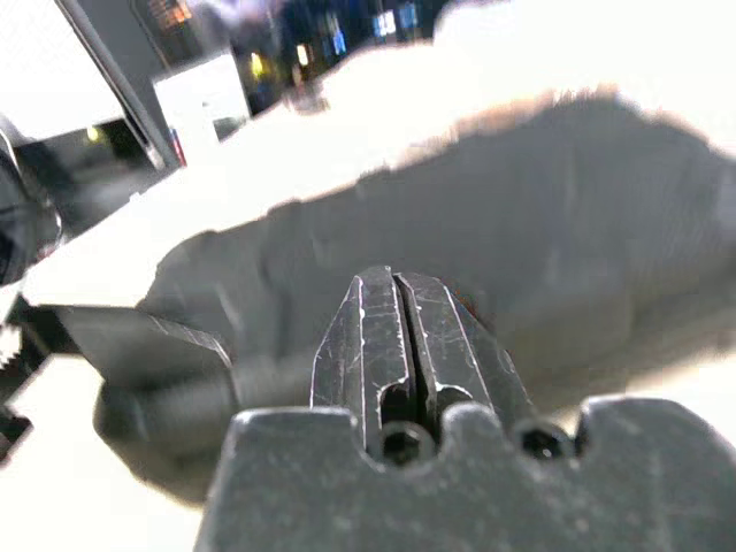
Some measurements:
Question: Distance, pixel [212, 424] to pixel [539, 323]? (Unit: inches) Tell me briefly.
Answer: Going straight from pixel [212, 424] to pixel [539, 323] covers 4.4 inches.

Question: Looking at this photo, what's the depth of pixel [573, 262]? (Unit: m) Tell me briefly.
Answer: In this image, the depth of pixel [573, 262] is roughly 0.137 metres.

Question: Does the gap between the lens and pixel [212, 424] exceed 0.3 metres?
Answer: Nope

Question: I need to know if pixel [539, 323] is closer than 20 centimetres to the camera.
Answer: Yep

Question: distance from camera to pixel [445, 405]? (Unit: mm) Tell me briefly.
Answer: Looking through the camera, pixel [445, 405] is about 64 millimetres away.

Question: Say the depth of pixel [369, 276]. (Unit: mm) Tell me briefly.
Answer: Pixel [369, 276] is at a depth of 91 millimetres.

